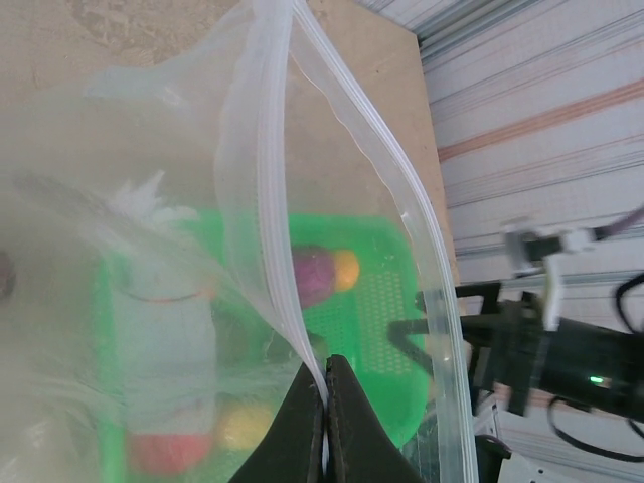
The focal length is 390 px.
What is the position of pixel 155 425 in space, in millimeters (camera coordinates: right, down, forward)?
(-138, 158, 331)

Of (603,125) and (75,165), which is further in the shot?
(603,125)

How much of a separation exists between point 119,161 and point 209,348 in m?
0.20

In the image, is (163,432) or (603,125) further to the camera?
(603,125)

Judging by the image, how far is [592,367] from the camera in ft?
0.86

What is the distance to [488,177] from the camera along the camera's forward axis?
802 mm

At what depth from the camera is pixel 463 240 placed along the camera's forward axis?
2.786ft

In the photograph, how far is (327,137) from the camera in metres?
0.58

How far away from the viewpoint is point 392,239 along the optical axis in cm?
49.5

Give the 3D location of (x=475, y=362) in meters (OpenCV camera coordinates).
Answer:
(0.114, 0.089, 0.282)

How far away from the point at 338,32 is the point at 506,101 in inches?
14.45

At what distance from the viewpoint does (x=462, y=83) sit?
2.712 feet

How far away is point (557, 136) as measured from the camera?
2.322 ft

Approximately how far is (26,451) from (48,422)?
2.2 cm

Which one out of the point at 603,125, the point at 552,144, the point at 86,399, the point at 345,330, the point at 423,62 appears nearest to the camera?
the point at 86,399

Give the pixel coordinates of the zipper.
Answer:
(264, 201)

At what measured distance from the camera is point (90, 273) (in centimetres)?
33.2

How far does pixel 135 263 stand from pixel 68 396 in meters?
0.12
